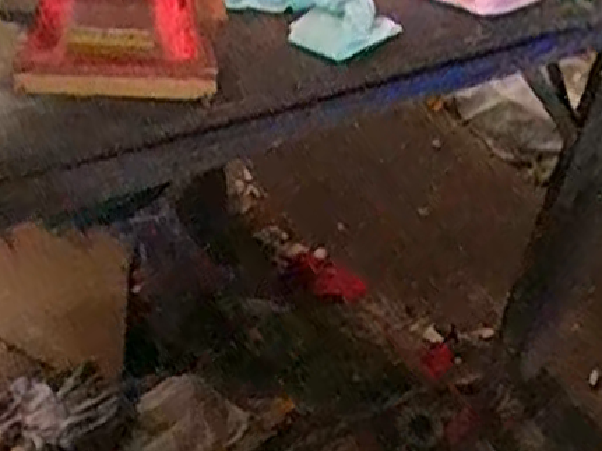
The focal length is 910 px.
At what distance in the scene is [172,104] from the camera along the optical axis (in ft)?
3.24

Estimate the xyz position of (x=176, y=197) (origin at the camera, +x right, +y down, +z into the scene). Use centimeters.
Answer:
(-25.3, -5.7, 183.9)

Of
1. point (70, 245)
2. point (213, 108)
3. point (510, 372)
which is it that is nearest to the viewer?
point (213, 108)

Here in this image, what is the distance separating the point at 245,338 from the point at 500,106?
4.262 ft

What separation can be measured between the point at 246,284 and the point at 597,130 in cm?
77.4

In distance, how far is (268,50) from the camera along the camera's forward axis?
113.8 cm

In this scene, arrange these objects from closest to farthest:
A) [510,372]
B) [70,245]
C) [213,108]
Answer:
[213,108]
[70,245]
[510,372]

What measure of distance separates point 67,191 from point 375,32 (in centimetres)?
47.2

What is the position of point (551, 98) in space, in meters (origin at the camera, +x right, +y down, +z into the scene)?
(0.412, -0.211, 1.540)

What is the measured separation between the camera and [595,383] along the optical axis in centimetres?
211.1

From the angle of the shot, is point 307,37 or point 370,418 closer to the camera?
point 307,37

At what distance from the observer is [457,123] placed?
2.85 metres

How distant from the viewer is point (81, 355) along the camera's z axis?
1.99 meters

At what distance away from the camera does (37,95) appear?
0.93m

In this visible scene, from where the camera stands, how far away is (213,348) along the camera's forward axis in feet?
6.28

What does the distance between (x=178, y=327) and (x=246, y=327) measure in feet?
0.47

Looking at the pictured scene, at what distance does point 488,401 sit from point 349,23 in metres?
1.10

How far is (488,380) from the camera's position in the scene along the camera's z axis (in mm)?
2003

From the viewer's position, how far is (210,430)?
70.00 inches

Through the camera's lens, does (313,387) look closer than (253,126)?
No

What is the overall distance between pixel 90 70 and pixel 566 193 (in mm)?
1012

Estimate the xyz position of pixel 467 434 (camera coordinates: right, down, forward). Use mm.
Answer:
(344, 436, 1944)

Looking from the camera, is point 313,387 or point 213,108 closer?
point 213,108
